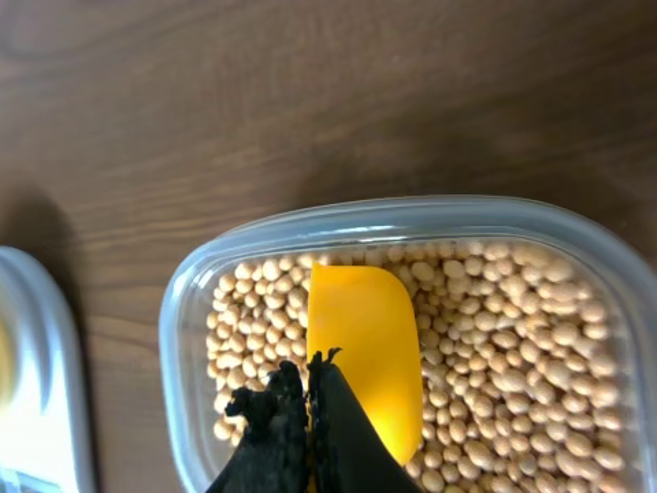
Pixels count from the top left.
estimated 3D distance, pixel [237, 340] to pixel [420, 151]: 11.1 centimeters.
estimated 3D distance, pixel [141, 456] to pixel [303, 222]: 22.8 centimeters.
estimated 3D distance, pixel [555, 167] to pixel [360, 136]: 8.1 centimeters.
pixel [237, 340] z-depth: 17.0 centimeters.
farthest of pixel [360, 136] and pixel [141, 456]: Pixel [141, 456].
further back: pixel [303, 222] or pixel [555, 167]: Pixel [555, 167].
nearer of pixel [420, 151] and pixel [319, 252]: Pixel [319, 252].
